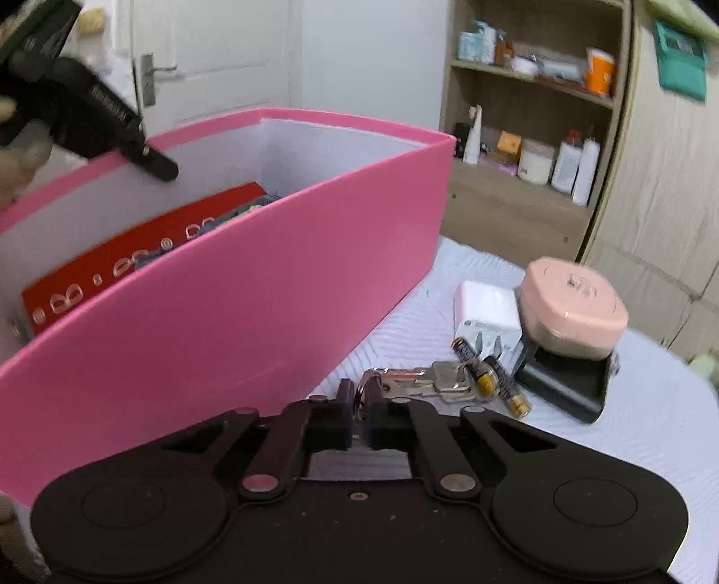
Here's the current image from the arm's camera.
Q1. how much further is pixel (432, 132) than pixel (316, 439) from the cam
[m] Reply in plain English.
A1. 0.117 meters behind.

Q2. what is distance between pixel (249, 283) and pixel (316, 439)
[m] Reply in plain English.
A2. Straight line: 0.052 meters.

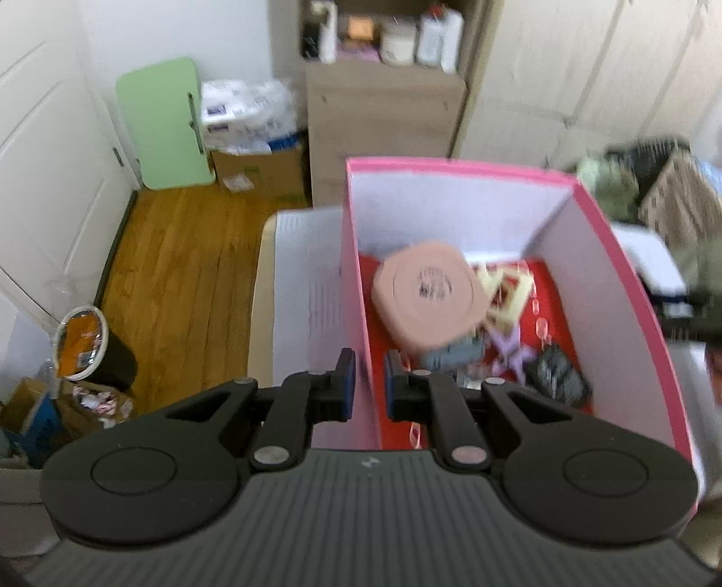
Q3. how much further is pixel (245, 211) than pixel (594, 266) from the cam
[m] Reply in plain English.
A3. 1.013 meters behind.

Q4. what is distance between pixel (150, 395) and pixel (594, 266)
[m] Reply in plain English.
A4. Straight line: 1.115 meters.

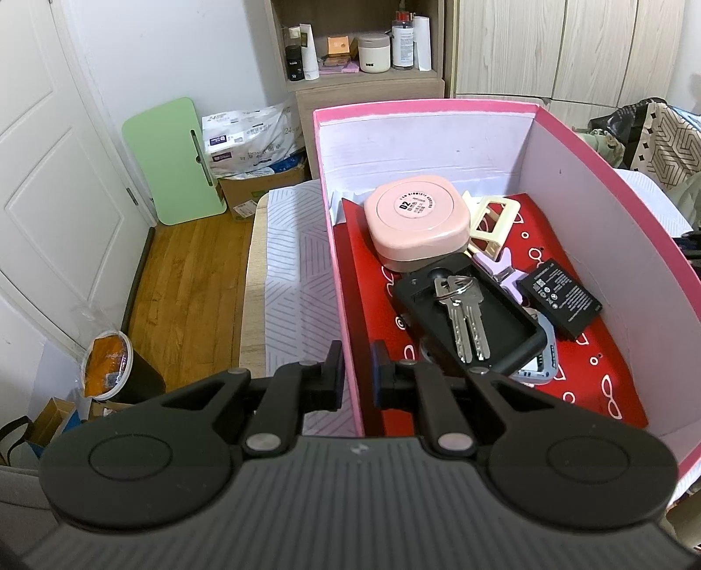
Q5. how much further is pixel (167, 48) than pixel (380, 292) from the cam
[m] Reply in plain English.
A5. 0.648 meters behind.

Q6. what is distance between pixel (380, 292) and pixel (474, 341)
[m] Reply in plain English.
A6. Straight line: 0.073 meters.

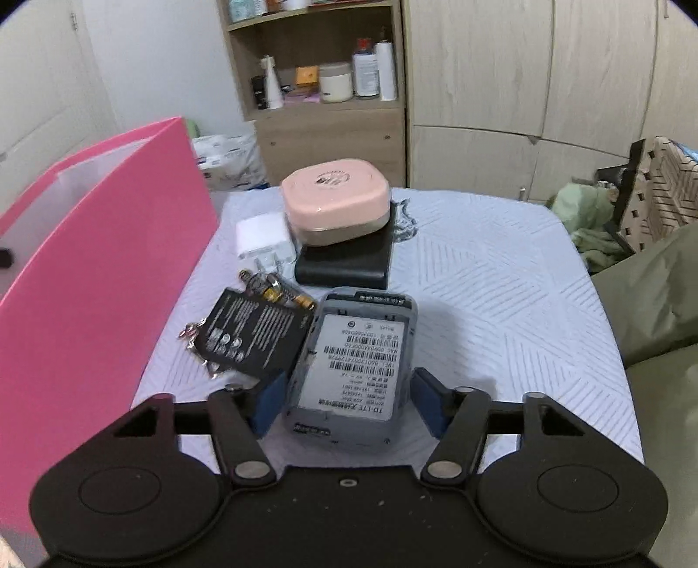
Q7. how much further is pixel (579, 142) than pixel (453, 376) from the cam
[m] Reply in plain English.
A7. 0.527 meters behind.

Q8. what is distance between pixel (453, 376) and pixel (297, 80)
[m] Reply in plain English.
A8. Straight line: 1.042 meters.

